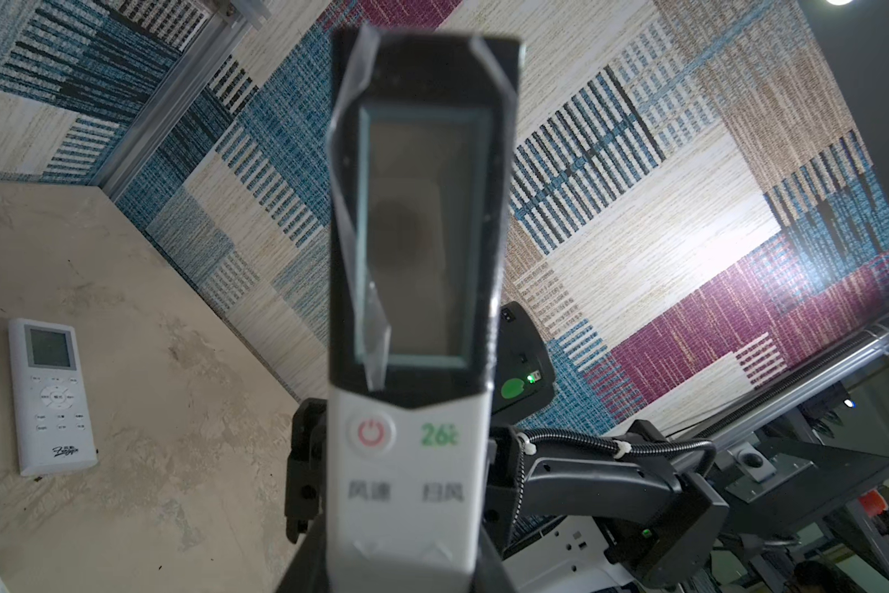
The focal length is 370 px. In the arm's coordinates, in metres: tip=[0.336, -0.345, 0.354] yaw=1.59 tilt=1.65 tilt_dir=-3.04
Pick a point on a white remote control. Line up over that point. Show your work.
White remote control: pixel (55, 437)
Going straight down, the gripper lands: below the picture
Error right in the picture ~ -0.117 m
Error up in the picture ~ 0.220 m
Picture right, in the arm's axes = (cos(yaw), sin(yaw)) = (cos(1.59), sin(1.59)) = (-0.019, 1.000)
Picture up, in the arm's axes = (-sin(yaw), cos(yaw)) = (-1.000, -0.019)
Move = error right * picture right + error up * picture up = -0.117 * (-0.019, 1.000) + 0.220 * (-1.000, -0.019) = (-0.218, -0.121) m
New position = tip + move = (0.336, -0.345) + (-0.218, -0.121) = (0.118, -0.466) m
Distance to move = sqrt((-0.218)**2 + (-0.121)**2) = 0.249 m
Lined up already (within 0.02 m)? 0.249 >= 0.02, so no
